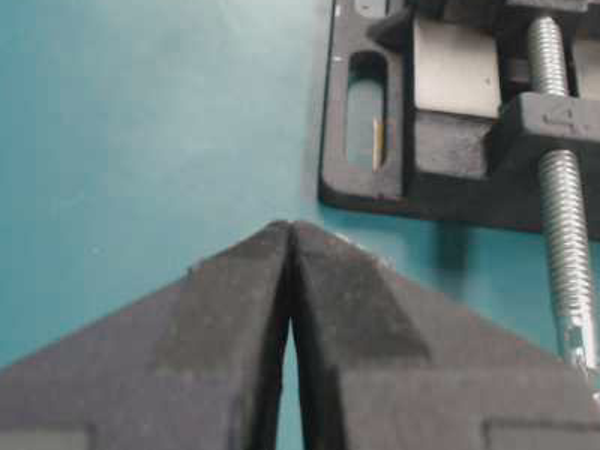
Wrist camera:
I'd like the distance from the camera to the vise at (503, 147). Somewhere near 35 cm.
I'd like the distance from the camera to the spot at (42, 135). Somewhere near 38 cm.
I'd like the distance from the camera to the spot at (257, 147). Somewhere near 39 cm.
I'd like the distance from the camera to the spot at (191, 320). Somewhere near 10 cm.
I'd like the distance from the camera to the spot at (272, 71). Somewhere near 42 cm.
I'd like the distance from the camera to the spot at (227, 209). Somewhere near 37 cm.
